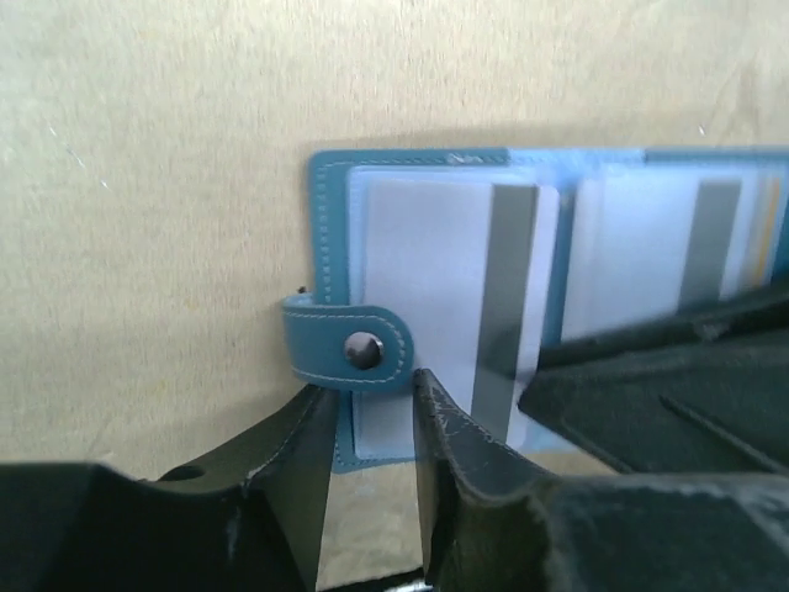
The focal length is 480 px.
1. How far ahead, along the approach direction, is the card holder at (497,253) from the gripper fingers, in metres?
0.022 m.
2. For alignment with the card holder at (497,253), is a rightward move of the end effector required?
Yes.
